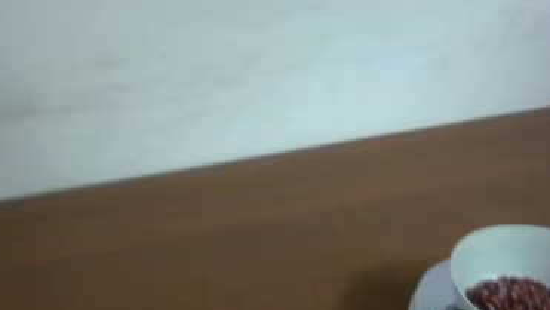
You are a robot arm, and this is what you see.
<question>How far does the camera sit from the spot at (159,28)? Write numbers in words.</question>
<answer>five hundred eighty-two millimetres</answer>
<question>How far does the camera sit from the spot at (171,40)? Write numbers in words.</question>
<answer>five hundred ninety-three millimetres</answer>
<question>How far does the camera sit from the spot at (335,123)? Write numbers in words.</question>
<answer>seven hundred six millimetres</answer>
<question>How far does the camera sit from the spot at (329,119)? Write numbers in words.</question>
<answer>seven hundred one millimetres</answer>
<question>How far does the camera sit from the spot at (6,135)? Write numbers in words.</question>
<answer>five hundred ninety-four millimetres</answer>
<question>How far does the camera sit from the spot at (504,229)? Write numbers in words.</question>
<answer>four hundred six millimetres</answer>
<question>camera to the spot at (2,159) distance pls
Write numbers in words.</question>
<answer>six hundred eight millimetres</answer>
